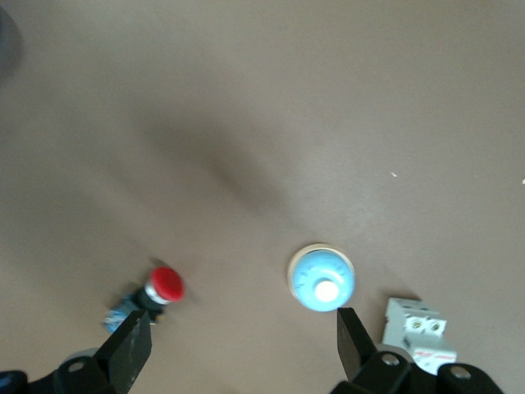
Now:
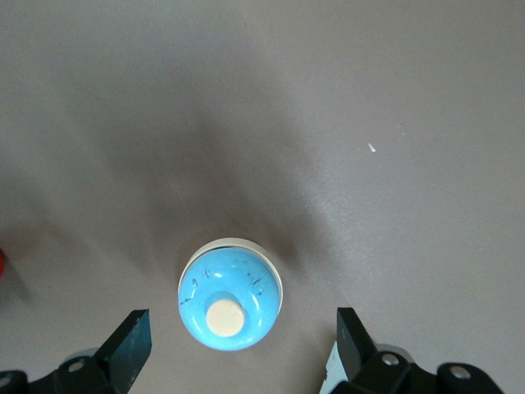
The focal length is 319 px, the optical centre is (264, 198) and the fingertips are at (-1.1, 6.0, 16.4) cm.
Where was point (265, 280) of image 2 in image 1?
[344, 266]
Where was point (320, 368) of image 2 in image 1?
[382, 316]
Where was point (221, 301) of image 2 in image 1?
[322, 282]
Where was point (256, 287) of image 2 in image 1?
[340, 271]
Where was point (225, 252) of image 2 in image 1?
[317, 253]
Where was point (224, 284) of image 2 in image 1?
[322, 272]
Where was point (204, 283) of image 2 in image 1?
[310, 274]
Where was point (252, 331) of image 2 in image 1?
[342, 296]
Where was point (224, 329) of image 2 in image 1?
[327, 298]
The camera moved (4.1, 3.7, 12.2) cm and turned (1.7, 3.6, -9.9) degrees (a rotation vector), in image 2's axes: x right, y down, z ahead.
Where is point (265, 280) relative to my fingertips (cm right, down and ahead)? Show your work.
Same point in image 1: (344, 266)
Lens distortion: small
Corrected for the turn = (344, 266) rotated by (-1.7, -3.6, 9.9) degrees = (310, 286)
Parallax in x = 310 - 265 = 45 px
Pixels from centre = 310 - 264 = 46 px
Depth = (focal length × move right - pixels from centre × move ahead) / parallax = (319 × 4.1 - 46 × 12.2) / 45 = (1307.9 - 561.2) / 45 = 746.7 / 45 = 16.6 cm
Right of the camera = (x - centre x) × depth / focal length = (265 - 264) × 16.6 / 319 = 0.1 cm
Down from the camera = (y - centre y) × depth / focal length = (280 - 198) × 16.6 / 319 = 4.3 cm
From the fingertips = (right, down, depth) - fingertips = (0.1, 4.3, 16.6) - (-1.1, 6.0, 16.4) = (1.2, -1.7, 0.2) cm
Would closing now pinch that exact spot? maybe
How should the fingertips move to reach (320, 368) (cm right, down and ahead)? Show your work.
Same point in image 1: (382, 316)
Lens distortion: small
Corrected for the turn = (382, 316) rotated by (-1.7, -3.6, 9.9) degrees = (339, 341)
Parallax in y = 341 - 368 = -27 px
Pixels from centre = 341 - 198 = 143 px
Depth = (focal length × move down - pixels from centre × move ahead) / parallax = (319 × 3.7 - 143 × 12.2) / (-27) = (1180.3 - 1744.6) / (-27) = -564.3 / (-27) = 20.9 cm
Right of the camera = (x - centre x) × depth / focal length = (320 - 264) × 20.9 / 319 = 3.7 cm
Down from the camera = (y - centre y) × depth / focal length = (368 - 198) × 20.9 / 319 = 11.1 cm
From the fingertips = (right, down, depth) - fingertips = (3.7, 11.1, 20.9) - (-1.1, 6.0, 16.4) = (4.8, 5.1, 4.5) cm
Would closing now pinch that exact spot? no
